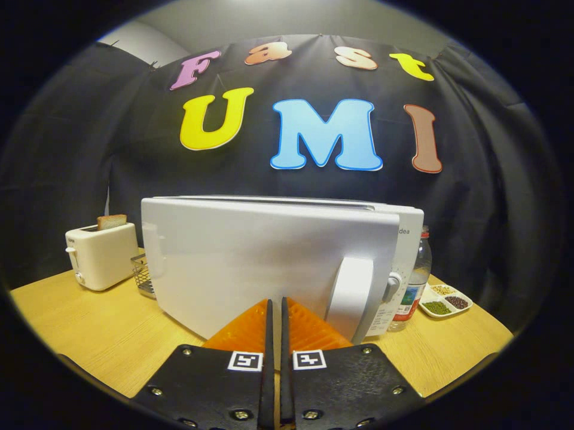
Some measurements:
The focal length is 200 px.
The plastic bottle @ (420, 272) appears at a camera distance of 0.241 meters.
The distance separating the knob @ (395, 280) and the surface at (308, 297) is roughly 0.145 meters.
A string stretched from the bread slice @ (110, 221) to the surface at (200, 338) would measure 0.388 meters.
